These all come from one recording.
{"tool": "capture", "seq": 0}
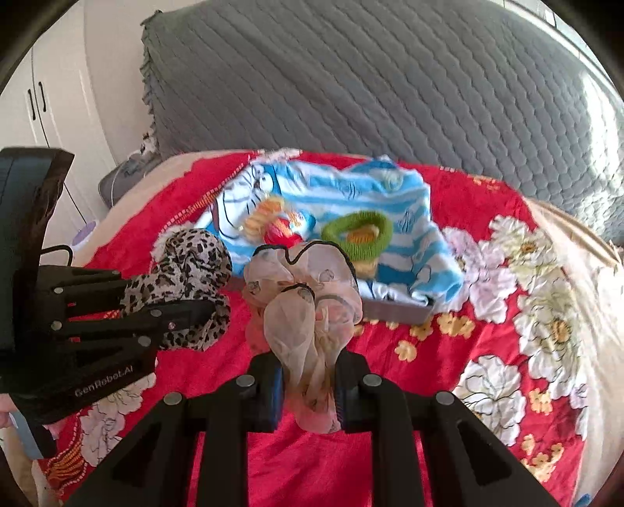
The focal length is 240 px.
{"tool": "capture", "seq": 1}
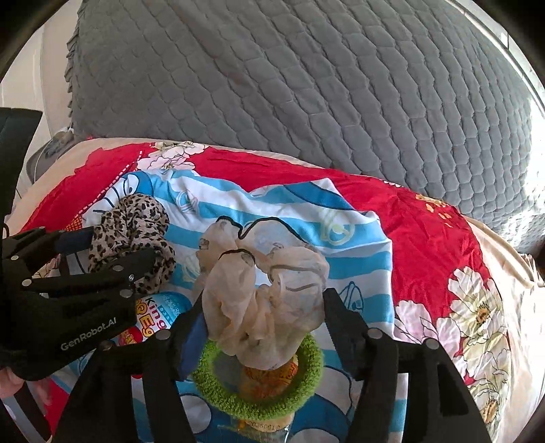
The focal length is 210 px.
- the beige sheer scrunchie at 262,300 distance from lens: 0.099 metres.
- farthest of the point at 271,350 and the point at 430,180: The point at 430,180.
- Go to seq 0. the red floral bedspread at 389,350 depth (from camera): 0.214 metres.
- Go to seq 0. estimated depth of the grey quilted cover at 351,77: 0.420 metres.
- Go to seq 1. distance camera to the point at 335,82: 0.288 metres.
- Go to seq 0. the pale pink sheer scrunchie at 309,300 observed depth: 0.096 metres.
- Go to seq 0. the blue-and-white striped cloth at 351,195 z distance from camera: 0.372 metres.
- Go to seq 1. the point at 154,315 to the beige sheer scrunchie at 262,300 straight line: 0.077 metres.
